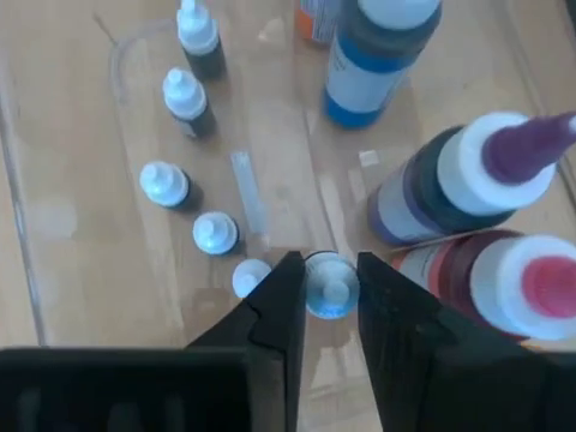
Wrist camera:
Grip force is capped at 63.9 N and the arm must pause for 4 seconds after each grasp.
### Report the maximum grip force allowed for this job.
The maximum grip force allowed is 63.9 N.

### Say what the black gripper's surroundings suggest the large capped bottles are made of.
The large bottles seem to be made of plastic.

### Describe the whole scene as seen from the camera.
The camera looks down on a group of small bottles with pale caps and several larger bottles holding coloured contents. They stand on or in something clear over a light wood-toned surface. Two dark gripper fingers reach in from the bottom, around a pale cap.

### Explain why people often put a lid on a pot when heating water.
A lid traps heat and steam, so the water boils faster.

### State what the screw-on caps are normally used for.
Sealing bottles closed

### So how far is the tiny white-capped bottle near (329, 288) from the spot at pixel (21, 52)? A rough figure will do.
A string stretched from the tiny white-capped bottle near (329, 288) to the spot at pixel (21, 52) would measure 213 mm.

